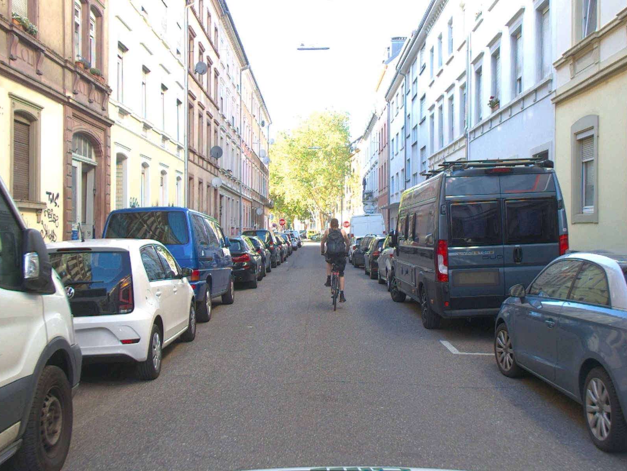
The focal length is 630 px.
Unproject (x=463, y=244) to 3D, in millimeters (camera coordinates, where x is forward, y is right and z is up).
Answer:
(9328, 2216, -124)

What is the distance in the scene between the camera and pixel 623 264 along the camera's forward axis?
4.85 meters

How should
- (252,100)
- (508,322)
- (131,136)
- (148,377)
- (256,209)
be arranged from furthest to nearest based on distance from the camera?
(256,209) → (252,100) → (131,136) → (508,322) → (148,377)

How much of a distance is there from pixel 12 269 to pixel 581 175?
13.1 metres

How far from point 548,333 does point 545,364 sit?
34 centimetres

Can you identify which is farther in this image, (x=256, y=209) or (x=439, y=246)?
(x=256, y=209)

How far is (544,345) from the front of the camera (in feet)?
19.6

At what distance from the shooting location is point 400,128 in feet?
143

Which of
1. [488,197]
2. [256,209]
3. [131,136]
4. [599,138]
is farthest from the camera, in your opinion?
[256,209]

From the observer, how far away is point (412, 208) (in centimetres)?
1181

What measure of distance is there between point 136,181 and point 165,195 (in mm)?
4509

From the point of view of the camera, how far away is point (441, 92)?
29.3 m

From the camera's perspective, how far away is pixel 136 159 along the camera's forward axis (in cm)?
2129

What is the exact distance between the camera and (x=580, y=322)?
5.15 m

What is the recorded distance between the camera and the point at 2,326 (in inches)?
135

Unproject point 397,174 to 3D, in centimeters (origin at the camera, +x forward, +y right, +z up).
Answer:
(4621, 612, 424)

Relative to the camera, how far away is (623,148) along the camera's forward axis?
474 inches

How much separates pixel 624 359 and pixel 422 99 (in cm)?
3215

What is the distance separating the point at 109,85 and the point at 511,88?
11911 millimetres

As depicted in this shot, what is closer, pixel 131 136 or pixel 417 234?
pixel 417 234

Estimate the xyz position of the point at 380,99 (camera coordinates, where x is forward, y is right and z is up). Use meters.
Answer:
(56.75, 6.05, 11.67)

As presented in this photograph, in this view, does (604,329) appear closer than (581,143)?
Yes

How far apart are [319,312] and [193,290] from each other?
349 centimetres
